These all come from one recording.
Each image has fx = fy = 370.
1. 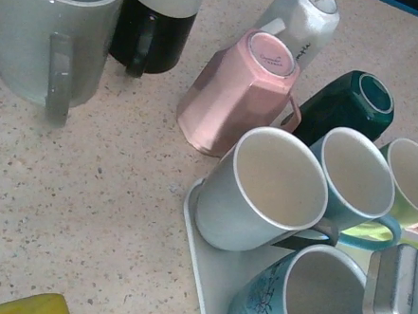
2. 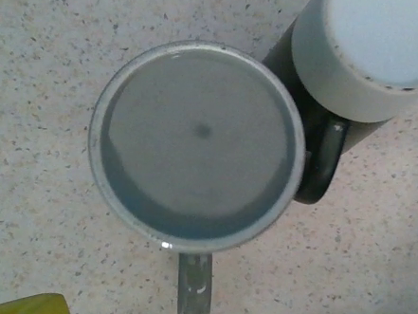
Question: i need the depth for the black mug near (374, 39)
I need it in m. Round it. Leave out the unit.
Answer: 0.16

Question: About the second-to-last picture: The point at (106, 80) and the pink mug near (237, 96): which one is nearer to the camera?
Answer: pink mug near (237, 96)

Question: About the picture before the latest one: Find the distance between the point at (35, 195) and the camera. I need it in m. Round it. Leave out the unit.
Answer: 0.29

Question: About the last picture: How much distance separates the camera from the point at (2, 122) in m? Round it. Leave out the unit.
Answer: 0.24

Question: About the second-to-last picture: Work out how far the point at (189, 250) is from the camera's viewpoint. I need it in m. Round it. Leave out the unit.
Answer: 0.32

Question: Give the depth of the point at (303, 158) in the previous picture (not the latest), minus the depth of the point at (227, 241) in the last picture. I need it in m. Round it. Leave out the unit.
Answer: 0.16

